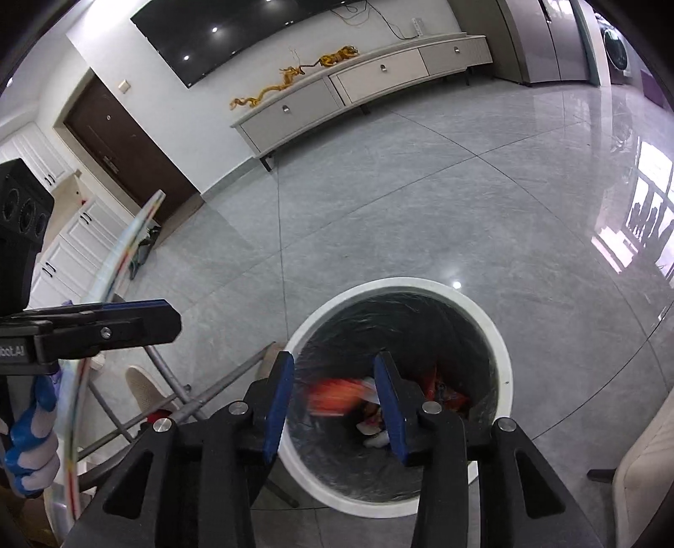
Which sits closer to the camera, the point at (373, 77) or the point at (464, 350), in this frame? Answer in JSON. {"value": "point at (464, 350)"}
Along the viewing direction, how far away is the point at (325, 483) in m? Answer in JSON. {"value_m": 0.20}
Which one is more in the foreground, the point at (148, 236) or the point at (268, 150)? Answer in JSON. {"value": "point at (268, 150)"}
